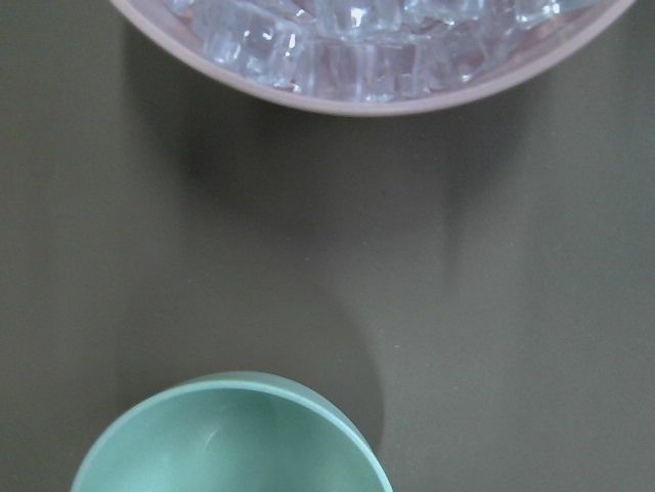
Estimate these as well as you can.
Looking at the spot at pixel <467, 94> and the spot at pixel <182, 306>, what sits nearer the lens is the spot at pixel <467, 94>.
The z-distance from the camera to the spot at pixel <306, 228> is 236mm.
The actual distance between the spot at pixel <581, 378> and the spot at pixel <440, 258> is close to 96mm.
The camera's distance to the spot at pixel <581, 378> comes out to 241mm.
From the viewpoint of this photo, the spot at pixel <115, 128> is 232mm away.
The camera's distance to the spot at pixel <440, 258> comes out to 237mm.
